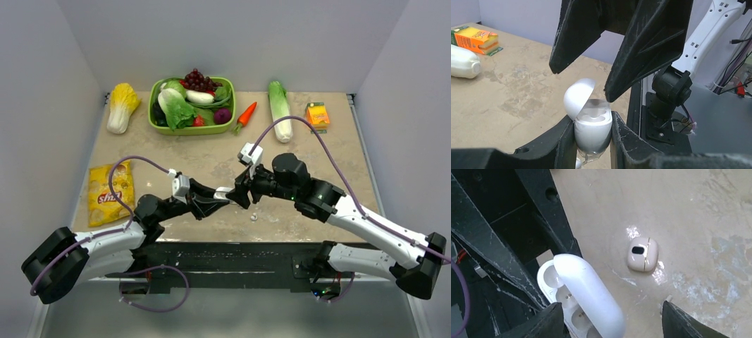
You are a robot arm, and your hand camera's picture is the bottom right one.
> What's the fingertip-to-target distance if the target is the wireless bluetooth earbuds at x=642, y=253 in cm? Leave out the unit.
24.5
